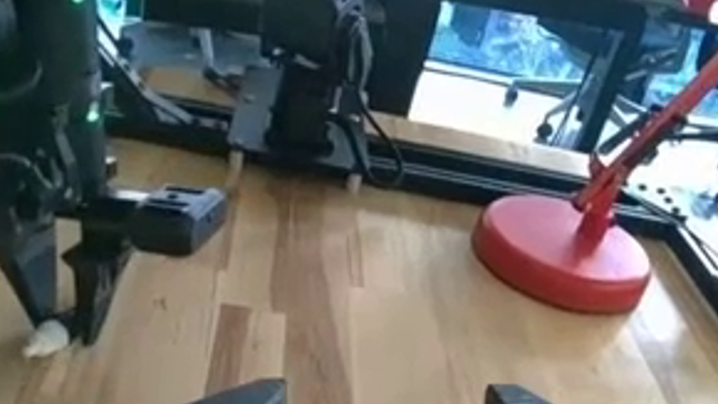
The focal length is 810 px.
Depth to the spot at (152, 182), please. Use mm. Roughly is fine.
656mm
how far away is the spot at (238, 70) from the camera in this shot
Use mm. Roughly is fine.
899mm
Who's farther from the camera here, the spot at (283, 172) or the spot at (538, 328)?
The spot at (283, 172)
